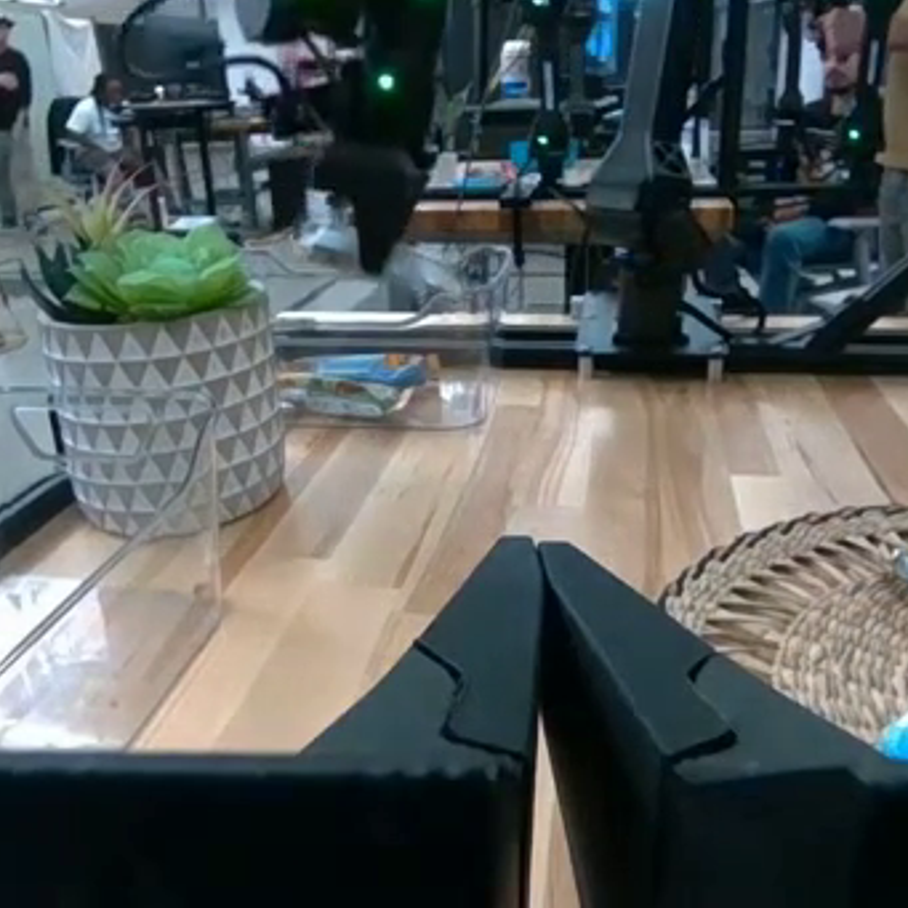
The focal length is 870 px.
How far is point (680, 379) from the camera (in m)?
0.728
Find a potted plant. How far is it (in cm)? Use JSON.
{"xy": [153, 299], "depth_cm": 45.7}
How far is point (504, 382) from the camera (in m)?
0.738
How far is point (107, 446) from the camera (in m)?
0.483
